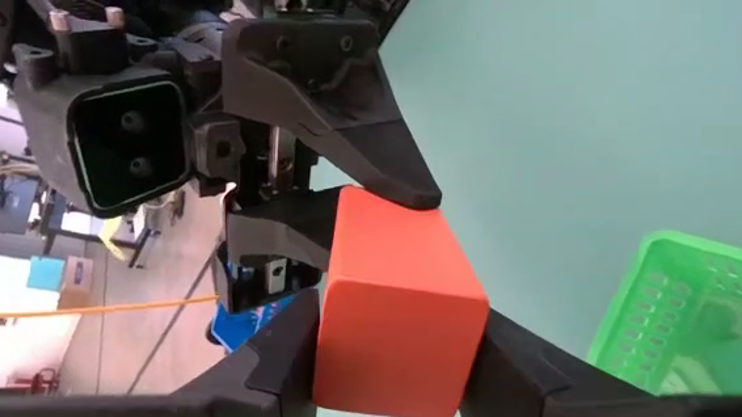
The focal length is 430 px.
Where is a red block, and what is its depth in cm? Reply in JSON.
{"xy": [404, 310], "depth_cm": 7.5}
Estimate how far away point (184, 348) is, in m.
2.973
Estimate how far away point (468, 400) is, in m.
0.087
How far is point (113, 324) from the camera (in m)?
4.569
